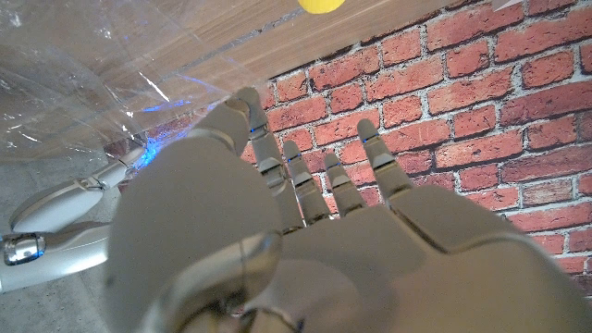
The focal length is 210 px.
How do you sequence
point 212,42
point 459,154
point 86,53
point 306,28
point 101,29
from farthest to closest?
point 459,154 > point 306,28 > point 212,42 > point 86,53 > point 101,29

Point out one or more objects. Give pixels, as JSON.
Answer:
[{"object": "film", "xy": [102, 75]}]

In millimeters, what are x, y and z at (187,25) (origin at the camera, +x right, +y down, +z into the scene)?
(-125, -162, 247)

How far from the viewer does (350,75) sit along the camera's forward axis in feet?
1.78

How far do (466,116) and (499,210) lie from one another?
256 millimetres

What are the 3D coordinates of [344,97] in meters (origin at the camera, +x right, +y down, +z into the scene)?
(0.145, -0.185, 0.558)

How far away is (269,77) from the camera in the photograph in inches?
22.66

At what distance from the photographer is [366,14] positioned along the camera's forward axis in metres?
0.38

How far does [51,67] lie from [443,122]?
2.388ft

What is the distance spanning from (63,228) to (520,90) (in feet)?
2.75

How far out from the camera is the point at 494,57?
0.47 metres

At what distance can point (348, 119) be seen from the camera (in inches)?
22.38

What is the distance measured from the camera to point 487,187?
541 millimetres

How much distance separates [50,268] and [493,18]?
0.84 m

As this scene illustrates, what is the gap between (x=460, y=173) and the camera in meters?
0.54

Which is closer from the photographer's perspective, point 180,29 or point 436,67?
point 180,29

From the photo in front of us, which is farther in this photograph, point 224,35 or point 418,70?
point 418,70

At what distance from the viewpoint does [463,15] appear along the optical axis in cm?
46.7
